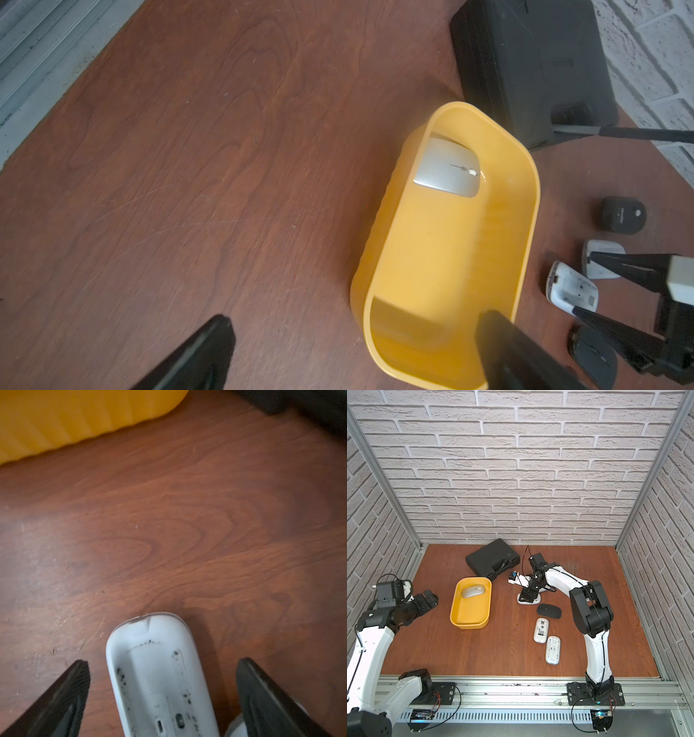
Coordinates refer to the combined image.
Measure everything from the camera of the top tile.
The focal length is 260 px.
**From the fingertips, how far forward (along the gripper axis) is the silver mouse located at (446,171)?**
8.0 inches

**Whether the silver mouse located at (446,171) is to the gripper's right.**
yes

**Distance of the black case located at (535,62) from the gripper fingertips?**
14.5 inches

